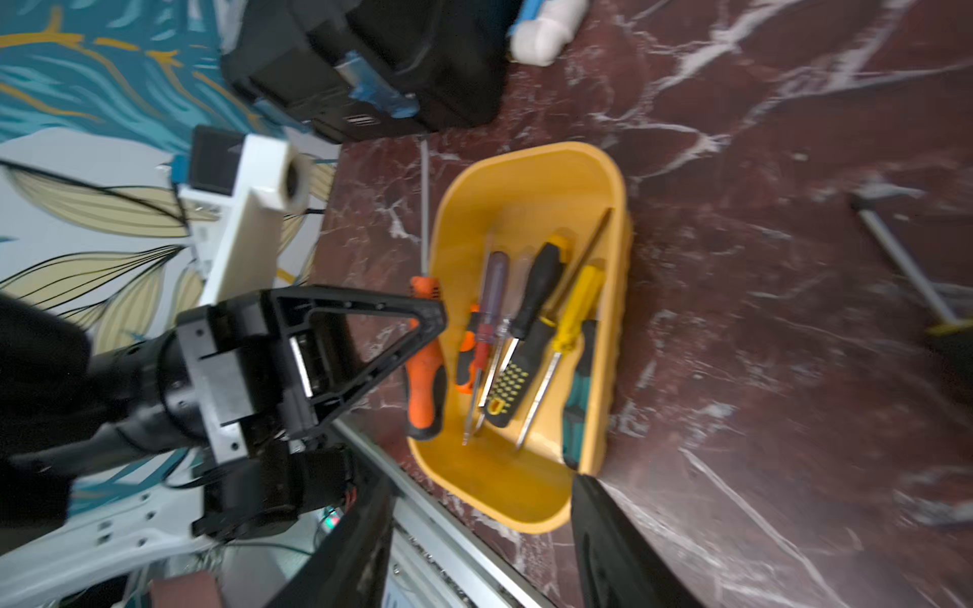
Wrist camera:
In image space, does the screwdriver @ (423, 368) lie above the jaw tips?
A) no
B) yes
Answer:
B)
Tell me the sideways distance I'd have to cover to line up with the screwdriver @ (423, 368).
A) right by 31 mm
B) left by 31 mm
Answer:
B)
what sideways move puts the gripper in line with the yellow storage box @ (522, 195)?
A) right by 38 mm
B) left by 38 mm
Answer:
A)
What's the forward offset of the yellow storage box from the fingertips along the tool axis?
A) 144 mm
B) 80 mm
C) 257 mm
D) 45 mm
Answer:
C)
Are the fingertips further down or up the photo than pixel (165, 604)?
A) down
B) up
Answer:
B)
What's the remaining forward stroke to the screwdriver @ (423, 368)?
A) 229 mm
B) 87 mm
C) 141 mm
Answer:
B)
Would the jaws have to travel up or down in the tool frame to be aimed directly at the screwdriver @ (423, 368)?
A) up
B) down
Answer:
B)
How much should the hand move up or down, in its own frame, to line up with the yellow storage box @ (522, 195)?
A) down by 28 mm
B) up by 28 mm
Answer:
B)
